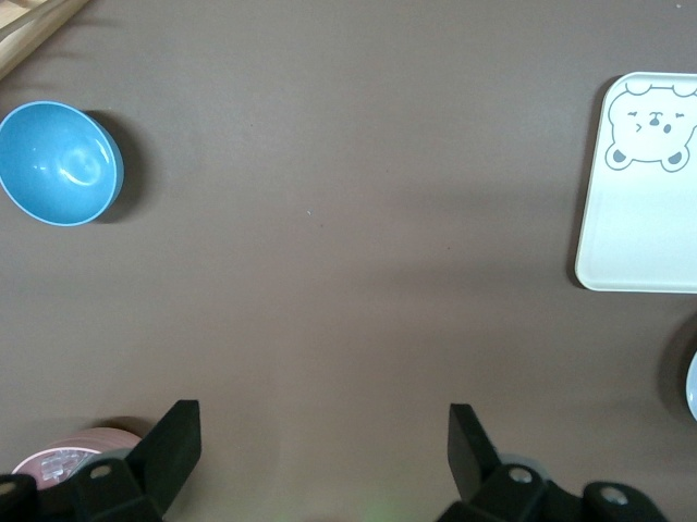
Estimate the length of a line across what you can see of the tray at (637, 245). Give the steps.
True size ≈ 27.1 cm
Edges: (636, 73), (636, 290)
Apparent size = 290 - 73 = 217 px
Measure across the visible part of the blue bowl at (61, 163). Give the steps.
True size ≈ 13.6 cm
Edges: (61, 103), (61, 225)
Apparent size = 225 - 103 = 122 px
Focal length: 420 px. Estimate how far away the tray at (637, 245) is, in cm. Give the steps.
Distance = focal length * true size / apparent size = 420 * 27.1 / 217 = 52.5 cm
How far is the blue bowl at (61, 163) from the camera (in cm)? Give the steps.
Distance = focal length * true size / apparent size = 420 * 13.6 / 122 = 46.8 cm
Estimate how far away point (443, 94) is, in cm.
49.9
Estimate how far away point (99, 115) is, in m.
0.501
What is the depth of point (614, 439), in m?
0.619
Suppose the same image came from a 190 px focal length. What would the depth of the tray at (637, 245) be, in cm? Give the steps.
Distance = focal length * true size / apparent size = 190 * 27.1 / 217 = 23.7 cm
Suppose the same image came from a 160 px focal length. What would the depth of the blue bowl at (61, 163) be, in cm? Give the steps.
Distance = focal length * true size / apparent size = 160 * 13.6 / 122 = 17.8 cm
